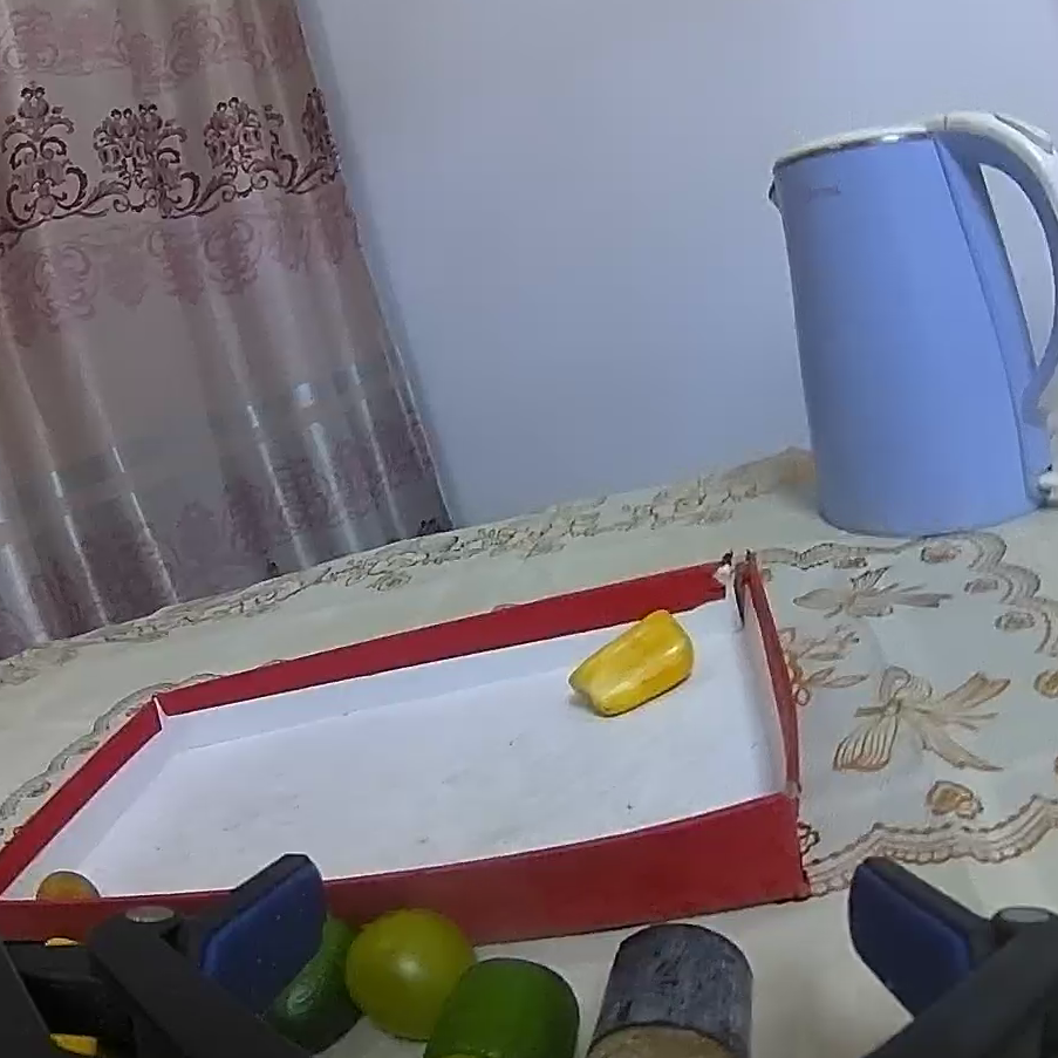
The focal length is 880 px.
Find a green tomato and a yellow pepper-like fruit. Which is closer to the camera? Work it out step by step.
Green tomato: pixel (408, 960), depth: about 21.0 cm
Yellow pepper-like fruit: pixel (648, 657), depth: about 35.1 cm
Compare the depths: 21.0 < 35.1
Closer to the camera: green tomato
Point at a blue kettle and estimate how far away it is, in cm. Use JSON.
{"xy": [921, 377], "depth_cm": 43.6}
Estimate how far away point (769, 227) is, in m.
1.091
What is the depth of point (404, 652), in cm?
41.7
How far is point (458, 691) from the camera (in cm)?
41.4
